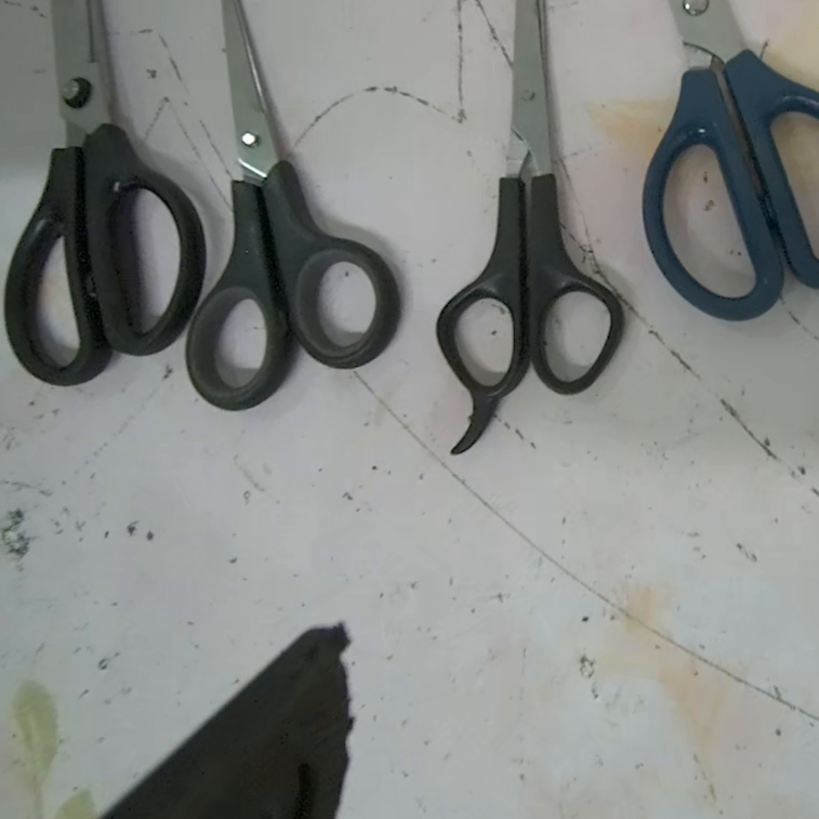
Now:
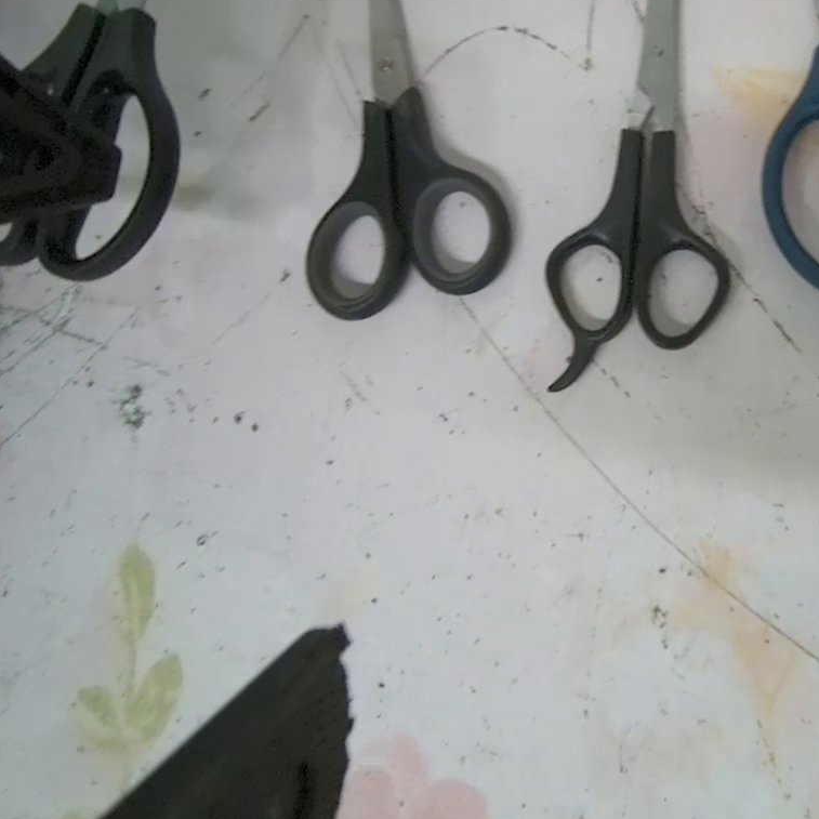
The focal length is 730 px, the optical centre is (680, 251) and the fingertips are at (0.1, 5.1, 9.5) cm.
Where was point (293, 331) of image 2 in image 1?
[181, 429]
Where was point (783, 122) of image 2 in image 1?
[659, 152]
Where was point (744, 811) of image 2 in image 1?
out of view
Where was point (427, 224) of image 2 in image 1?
[310, 299]
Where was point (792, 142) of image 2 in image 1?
[670, 170]
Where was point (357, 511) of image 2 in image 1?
[266, 607]
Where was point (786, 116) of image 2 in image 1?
[661, 145]
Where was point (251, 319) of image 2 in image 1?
[135, 423]
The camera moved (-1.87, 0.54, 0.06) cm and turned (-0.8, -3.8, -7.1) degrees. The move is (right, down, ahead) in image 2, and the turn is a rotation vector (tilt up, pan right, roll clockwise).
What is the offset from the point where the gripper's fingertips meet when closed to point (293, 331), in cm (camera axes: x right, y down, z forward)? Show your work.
Match in image 1: (181, 429)
Lens distortion: small
With the camera's turn undone = (181, 429) rotated by (0.8, 3.8, 7.1) degrees = (234, 354)
Shift in x = 234 - 293 = -59 px
Pixels from centre = 234 - 680 = -446 px
Depth = (focal length * move right - pixels from centre * move ahead) / shift = (730 * (-1.87) - (-446) * 0.06) / (-59) = (-1365.1 - (-26.76)) / (-59) = -1338.34 / (-59) = 22.7 cm
Right of the camera: about -12.1 cm
Down from the camera: about 2.3 cm
Offset = (right, down, depth) - fingertips = (-12.1, 2.3, 22.7) - (0.1, 5.1, 9.5) = (-12.2, -2.8, 13.2) cm
If I closed now, would that point be between the fingertips? no
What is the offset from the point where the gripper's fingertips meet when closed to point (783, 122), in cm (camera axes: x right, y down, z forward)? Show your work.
Match in image 1: (659, 152)
Lens distortion: small
With the camera's turn undone = (659, 152) rotated by (0.8, 3.8, 7.1) degrees = (720, 143)
Shift in x = 720 - 783 = -63 px
Pixels from centre = 720 - 680 = 40 px
Depth = (focal length * move right - pixels from centre * move ahead) / shift = (730 * (-1.87) - 40 * 0.06) / (-63) = (-1365.1 - 2.4) / (-63) = -1367.5 / (-63) = 21.7 cm
Right of the camera: about 3.1 cm
Down from the camera: about -3.6 cm
Offset = (right, down, depth) - fingertips = (3.1, -3.6, 21.7) - (0.1, 5.1, 9.5) = (3.0, -8.7, 12.2) cm
If I closed now, would that point be between the fingertips? no
